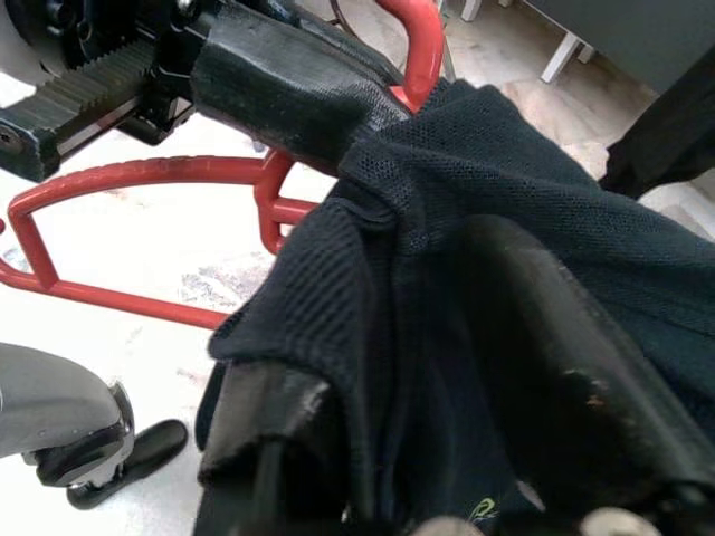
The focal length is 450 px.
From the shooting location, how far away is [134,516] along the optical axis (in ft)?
2.38

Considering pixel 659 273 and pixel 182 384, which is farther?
pixel 182 384

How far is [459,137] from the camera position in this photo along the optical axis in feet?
0.34

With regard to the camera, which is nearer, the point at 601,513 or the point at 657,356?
the point at 601,513

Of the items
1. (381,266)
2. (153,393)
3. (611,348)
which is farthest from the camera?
(153,393)

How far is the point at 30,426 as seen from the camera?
0.36m

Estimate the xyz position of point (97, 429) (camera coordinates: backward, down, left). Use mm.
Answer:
(-445, 166, 257)

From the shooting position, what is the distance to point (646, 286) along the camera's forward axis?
96mm

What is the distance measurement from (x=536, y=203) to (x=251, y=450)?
0.07 m

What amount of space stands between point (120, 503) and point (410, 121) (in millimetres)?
861

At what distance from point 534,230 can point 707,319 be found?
4.1 cm

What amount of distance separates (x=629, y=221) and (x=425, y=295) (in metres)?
0.05

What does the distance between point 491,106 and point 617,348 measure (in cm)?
6.8

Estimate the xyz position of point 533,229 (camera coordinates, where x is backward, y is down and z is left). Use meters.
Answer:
(-0.097, -0.007, -0.038)

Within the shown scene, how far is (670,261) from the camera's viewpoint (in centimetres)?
9.4

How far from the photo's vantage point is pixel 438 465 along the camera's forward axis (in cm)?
10.1

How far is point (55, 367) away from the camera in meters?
0.38

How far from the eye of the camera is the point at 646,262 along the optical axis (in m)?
0.10

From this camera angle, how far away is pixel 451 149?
0.10 m

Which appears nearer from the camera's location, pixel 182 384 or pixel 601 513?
pixel 601 513

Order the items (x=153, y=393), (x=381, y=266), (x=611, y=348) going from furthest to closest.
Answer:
(x=153, y=393), (x=381, y=266), (x=611, y=348)

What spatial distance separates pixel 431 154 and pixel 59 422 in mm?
439

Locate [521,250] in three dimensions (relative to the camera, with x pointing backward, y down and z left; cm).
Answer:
(-7.4, -0.2, -2.7)
